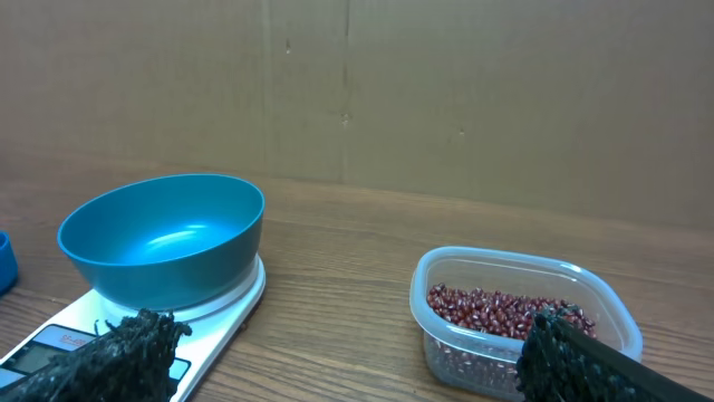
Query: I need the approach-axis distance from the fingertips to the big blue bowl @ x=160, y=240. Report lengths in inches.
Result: ~10.2in
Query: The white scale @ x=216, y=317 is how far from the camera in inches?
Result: ~12.5in
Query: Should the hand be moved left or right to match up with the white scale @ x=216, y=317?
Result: left
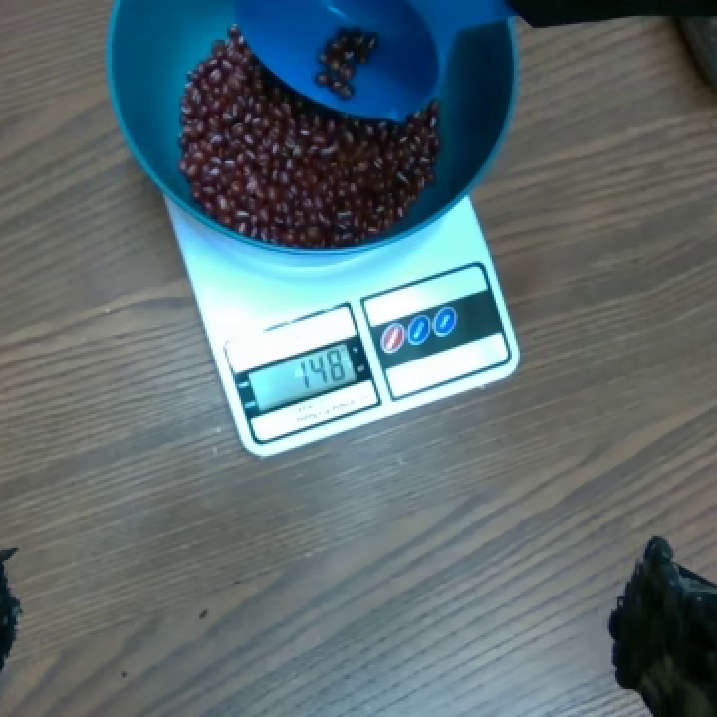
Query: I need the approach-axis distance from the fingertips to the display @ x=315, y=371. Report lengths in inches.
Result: ~8.9in
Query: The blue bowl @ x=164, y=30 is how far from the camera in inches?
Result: ~11.5in
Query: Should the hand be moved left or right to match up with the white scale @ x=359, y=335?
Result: right
